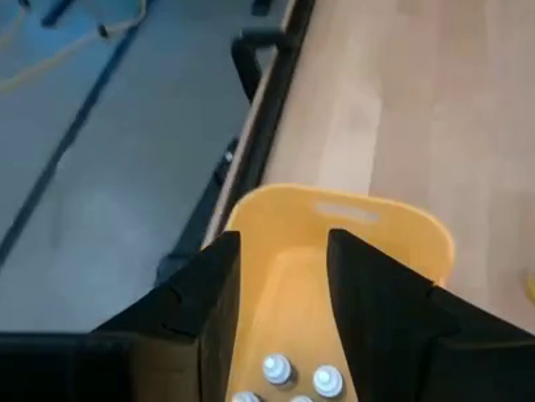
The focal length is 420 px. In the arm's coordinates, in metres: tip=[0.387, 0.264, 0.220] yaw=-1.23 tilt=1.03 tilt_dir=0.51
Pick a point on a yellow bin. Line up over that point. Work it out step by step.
Yellow bin: at (285, 217)
Where the gripper would land: (357, 399)
Offset right in the image ≈ -0.031 m
Offset up in the image ≈ 0.117 m
Image right, in the arm's axes = (cos(yaw), sin(yaw)) = (cos(-1.23), sin(-1.23)) = (0.334, -0.942)
Image up, in the arm's axes = (-sin(yaw), cos(yaw)) = (0.942, 0.334)
Move = offset right × image right + offset up × image up = -0.031 × (0.334, -0.942) + 0.117 × (0.942, 0.334) = (0.100, 0.068) m
New position = tip + move = (0.387, 0.264) + (0.100, 0.068) = (0.487, 0.332) m
Length of the move = √(0.100² + 0.068²) = 0.121 m
Lined up to begin with (within 0.02 m)? 0.121 ≥ 0.02, so no
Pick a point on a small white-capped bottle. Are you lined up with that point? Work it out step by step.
Small white-capped bottle: at (328, 381)
Where the gripper would land: (357, 399)
Offset right in the image ≈ -0.013 m
Offset up in the image ≈ 0.005 m
Image right, in the arm's axes = (cos(yaw), sin(yaw)) = (cos(-1.23), sin(-1.23)) = (0.334, -0.942)
Image up, in the arm's axes = (-sin(yaw), cos(yaw)) = (0.942, 0.334)
Move = offset right × image right + offset up × image up = -0.013 × (0.334, -0.942) + 0.005 × (0.942, 0.334) = (0.000, 0.014) m
New position = tip + move = (0.387, 0.264) + (0.000, 0.014) = (0.387, 0.278) m
Length of the move = √(0.000² + 0.014²) = 0.014 m
Lined up (within 0.02 m)? 0.014 < 0.02, so yes
